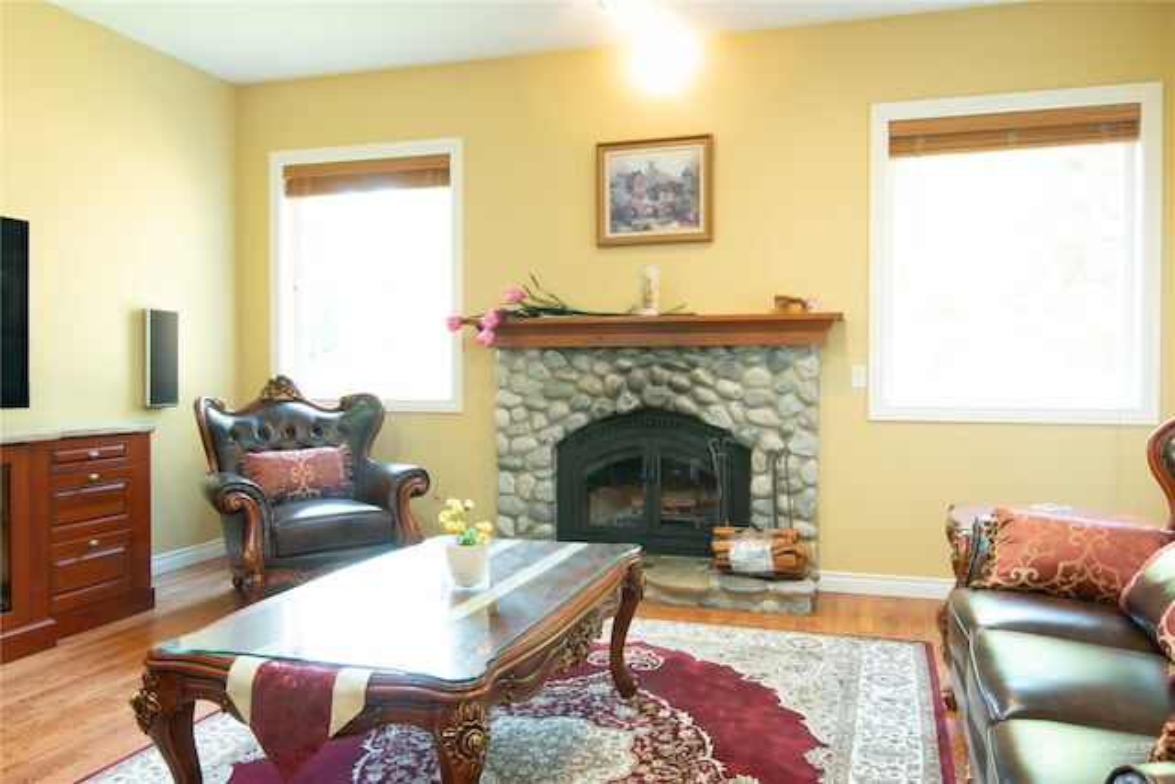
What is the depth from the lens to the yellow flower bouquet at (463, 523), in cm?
240.6
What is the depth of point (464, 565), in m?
2.41
